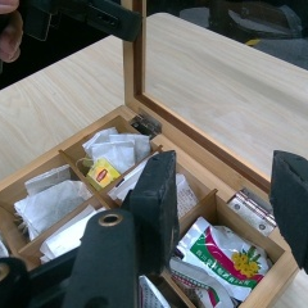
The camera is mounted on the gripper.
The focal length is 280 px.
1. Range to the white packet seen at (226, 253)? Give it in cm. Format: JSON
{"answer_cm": 19.8}
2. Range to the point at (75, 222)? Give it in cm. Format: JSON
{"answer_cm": 23.8}
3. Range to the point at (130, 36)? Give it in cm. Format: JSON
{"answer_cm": 23.5}
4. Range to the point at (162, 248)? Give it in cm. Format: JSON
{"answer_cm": 7.4}
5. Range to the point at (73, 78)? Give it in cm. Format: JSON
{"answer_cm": 50.1}
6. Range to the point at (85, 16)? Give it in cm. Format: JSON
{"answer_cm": 22.3}
